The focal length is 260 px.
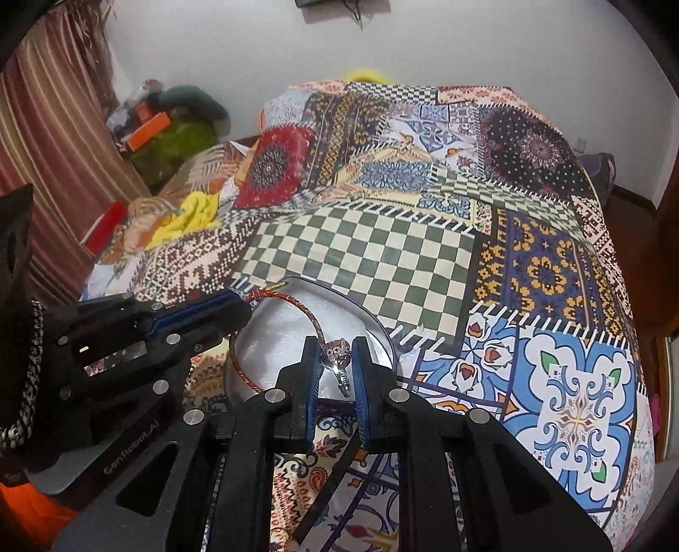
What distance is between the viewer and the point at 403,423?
6.8 centimetres

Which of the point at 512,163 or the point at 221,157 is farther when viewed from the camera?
the point at 221,157

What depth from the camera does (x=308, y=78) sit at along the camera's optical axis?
1.084 meters

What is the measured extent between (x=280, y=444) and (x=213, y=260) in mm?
243

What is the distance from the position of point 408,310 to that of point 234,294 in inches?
4.60

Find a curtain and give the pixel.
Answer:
(50, 127)

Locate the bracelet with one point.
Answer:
(309, 317)

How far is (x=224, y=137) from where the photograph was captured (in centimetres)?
151.5

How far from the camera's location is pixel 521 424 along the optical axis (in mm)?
113

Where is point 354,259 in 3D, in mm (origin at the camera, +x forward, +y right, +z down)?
(216, 19, -18)

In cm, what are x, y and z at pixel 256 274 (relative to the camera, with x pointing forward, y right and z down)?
(23.0, -6.7, -0.6)

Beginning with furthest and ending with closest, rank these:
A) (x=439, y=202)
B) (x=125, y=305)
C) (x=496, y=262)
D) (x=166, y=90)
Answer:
(x=166, y=90) > (x=439, y=202) > (x=496, y=262) > (x=125, y=305)

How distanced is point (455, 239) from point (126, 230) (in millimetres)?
1030

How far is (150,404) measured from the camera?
7.0 cm

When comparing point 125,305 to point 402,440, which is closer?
point 402,440

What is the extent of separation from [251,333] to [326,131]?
47.5 cm

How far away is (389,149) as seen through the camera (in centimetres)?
39.4

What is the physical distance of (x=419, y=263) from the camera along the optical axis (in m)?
0.199

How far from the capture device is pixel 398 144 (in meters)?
0.393
